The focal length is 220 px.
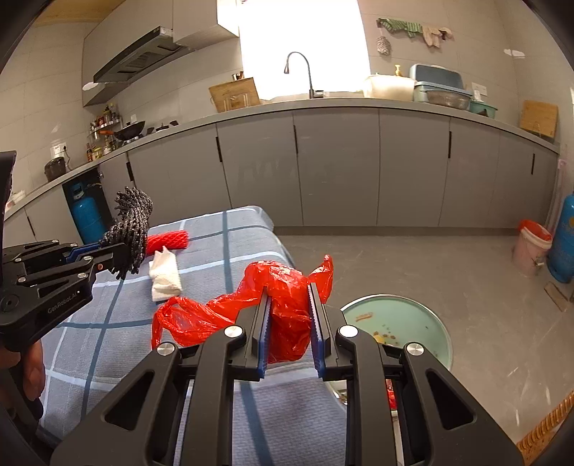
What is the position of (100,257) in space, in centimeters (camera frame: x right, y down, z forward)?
(-14.9, 1.8, 13.0)

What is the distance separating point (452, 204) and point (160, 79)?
2501mm

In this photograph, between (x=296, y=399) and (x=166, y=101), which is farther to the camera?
(x=166, y=101)

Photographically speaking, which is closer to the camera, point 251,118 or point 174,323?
point 174,323

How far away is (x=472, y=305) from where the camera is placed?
68.1cm

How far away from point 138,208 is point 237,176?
1.052m

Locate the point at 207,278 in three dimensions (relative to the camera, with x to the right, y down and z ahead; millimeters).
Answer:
(-118, 64, 311)

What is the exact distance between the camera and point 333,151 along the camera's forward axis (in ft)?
3.398

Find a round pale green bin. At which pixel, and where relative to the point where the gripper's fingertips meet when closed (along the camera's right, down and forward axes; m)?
(402, 323), offset (0.221, 0.133, 0.235)

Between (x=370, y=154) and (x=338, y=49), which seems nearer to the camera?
(x=370, y=154)

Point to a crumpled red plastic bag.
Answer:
[283, 305]

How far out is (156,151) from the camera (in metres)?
1.197

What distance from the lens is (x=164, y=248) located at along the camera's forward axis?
0.329 metres

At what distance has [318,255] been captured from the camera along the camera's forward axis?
1.159 meters

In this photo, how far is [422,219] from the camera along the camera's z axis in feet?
3.648

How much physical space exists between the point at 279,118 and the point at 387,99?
1.785 ft

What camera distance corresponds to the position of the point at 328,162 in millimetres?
1071

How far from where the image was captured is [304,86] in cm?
127.6

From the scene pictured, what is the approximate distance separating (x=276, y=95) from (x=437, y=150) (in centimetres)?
115.9
